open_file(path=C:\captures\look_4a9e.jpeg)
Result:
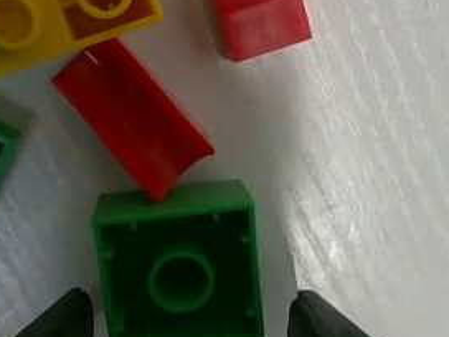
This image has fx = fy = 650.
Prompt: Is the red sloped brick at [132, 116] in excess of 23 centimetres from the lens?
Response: No

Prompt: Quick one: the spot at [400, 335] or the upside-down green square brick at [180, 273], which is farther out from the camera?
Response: In this photo, of the upside-down green square brick at [180, 273] and the spot at [400, 335], the more distant one is the spot at [400, 335].

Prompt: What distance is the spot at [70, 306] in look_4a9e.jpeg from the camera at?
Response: The estimated depth of the spot at [70, 306] in look_4a9e.jpeg from the camera is 13 centimetres.

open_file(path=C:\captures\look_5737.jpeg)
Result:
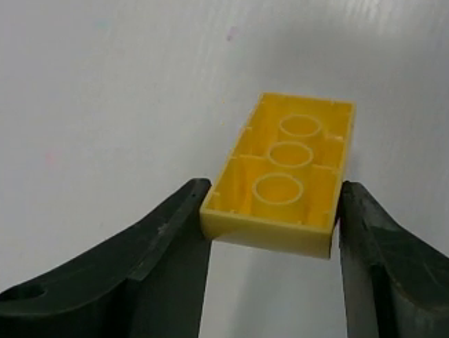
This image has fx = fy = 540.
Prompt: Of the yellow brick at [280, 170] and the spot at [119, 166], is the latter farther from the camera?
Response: Yes

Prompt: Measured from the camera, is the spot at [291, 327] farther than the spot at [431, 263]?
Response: Yes

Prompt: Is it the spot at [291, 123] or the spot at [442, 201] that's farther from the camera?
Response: Of the two, the spot at [291, 123] and the spot at [442, 201], the farther is the spot at [442, 201].

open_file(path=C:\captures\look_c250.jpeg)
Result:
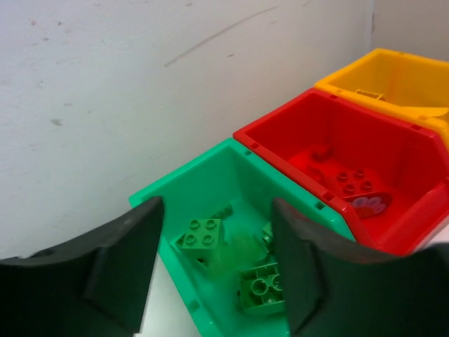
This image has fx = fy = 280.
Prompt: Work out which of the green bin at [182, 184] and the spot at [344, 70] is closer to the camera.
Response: Between the green bin at [182, 184] and the spot at [344, 70], the one that comes first in depth is the green bin at [182, 184].

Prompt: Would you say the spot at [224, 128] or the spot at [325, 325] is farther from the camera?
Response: Out of the spot at [224, 128] and the spot at [325, 325], the one further from the camera is the spot at [224, 128].

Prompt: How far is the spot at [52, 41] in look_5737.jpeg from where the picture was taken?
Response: The distance between the lens and the spot at [52, 41] in look_5737.jpeg is 28 centimetres.

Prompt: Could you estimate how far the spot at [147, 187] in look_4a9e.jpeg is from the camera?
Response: Measured from the camera, the spot at [147, 187] in look_4a9e.jpeg is 13 centimetres away.

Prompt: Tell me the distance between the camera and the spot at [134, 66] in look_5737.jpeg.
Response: The spot at [134, 66] in look_5737.jpeg lies at roughly 27 centimetres from the camera.

